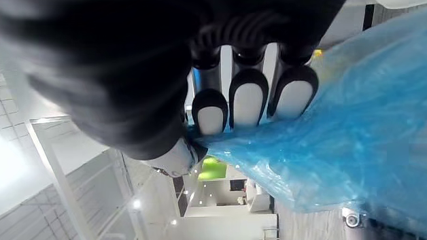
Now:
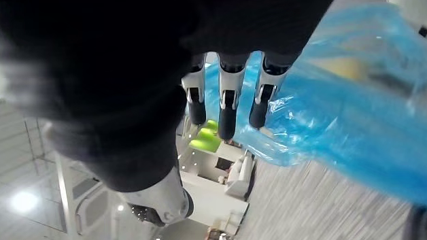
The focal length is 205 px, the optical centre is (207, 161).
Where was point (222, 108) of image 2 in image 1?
moved
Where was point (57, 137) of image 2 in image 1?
moved
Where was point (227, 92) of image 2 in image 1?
moved
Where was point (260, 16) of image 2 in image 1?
moved
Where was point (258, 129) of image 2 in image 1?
moved
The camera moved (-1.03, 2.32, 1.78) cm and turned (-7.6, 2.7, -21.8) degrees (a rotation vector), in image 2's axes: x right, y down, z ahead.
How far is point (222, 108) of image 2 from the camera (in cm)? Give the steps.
In image 1: it moved, so can't triangulate
Depth by eye ≈ 15.7 cm
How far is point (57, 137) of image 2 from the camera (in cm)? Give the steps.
In image 1: it moved, so can't triangulate
Depth by eye ≈ 7.3 cm
